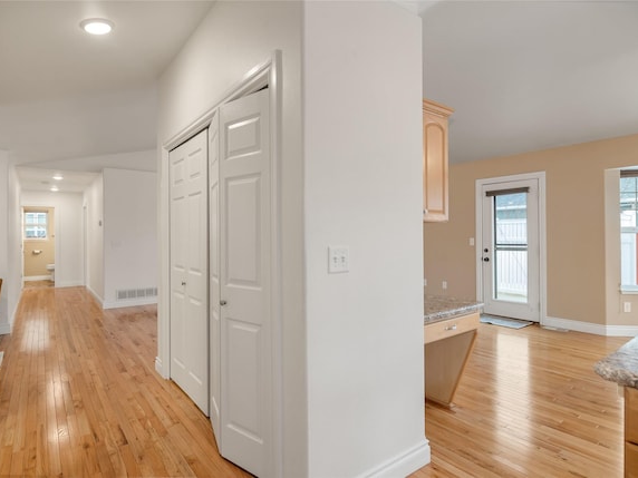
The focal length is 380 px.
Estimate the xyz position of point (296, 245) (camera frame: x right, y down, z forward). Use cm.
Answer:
(-10, 3, 170)

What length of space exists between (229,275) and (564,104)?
12.9ft

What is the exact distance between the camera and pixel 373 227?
194 centimetres

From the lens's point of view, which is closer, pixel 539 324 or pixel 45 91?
pixel 45 91

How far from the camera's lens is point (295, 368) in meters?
1.72

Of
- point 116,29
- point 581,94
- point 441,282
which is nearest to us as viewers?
point 116,29

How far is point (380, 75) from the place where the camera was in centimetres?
197

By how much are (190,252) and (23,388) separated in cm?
185

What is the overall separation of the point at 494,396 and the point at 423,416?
1173 mm

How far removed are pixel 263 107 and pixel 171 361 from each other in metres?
2.44

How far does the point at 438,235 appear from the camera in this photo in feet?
21.5

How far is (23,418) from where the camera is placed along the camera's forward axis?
261 centimetres

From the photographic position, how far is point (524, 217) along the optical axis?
18.2 ft

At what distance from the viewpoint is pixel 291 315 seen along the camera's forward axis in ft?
5.70

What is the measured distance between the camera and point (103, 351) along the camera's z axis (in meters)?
4.12

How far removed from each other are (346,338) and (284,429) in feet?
1.68

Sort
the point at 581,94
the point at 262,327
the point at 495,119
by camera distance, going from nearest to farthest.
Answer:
the point at 262,327
the point at 581,94
the point at 495,119

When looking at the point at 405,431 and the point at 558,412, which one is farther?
the point at 558,412

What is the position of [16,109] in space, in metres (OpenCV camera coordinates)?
(-2.94, -1.25, 3.69)

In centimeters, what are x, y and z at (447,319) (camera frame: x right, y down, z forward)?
(82, 51, 246)

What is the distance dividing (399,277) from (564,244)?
415cm

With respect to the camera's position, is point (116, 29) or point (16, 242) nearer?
point (116, 29)

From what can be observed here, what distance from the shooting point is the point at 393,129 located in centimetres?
203
